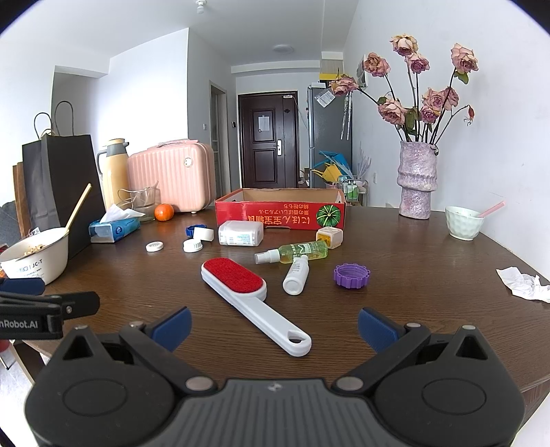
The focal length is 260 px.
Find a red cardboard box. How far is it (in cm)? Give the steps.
Pixel: (280, 211)
Edge pixels: (214, 207), (345, 209)
Apparent span = √((345 − 214)² + (209 − 207)²) = 131 px
Physical span ≈ 32.0 cm
Depth = focal length × physical span / apparent span = 260 × 32.0 / 131 = 63.5 cm
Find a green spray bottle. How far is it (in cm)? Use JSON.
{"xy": [296, 253], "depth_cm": 42.8}
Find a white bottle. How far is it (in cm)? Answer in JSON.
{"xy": [296, 275], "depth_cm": 34.7}
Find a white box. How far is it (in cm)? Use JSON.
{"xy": [241, 233], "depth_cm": 50.9}
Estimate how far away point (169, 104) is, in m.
2.546
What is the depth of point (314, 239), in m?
0.550
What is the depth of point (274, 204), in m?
0.598
